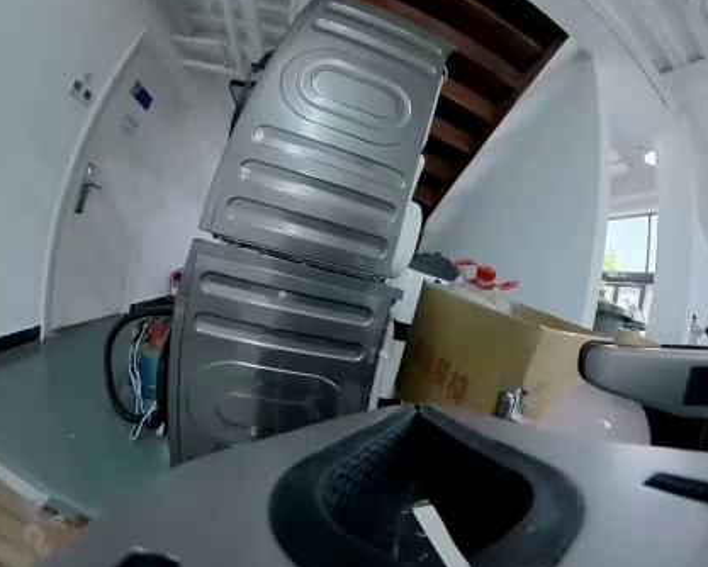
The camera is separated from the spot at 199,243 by 57 cm.
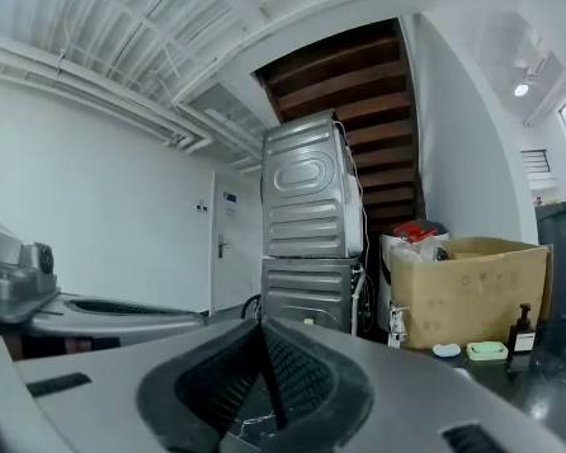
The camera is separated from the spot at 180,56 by 123 cm.
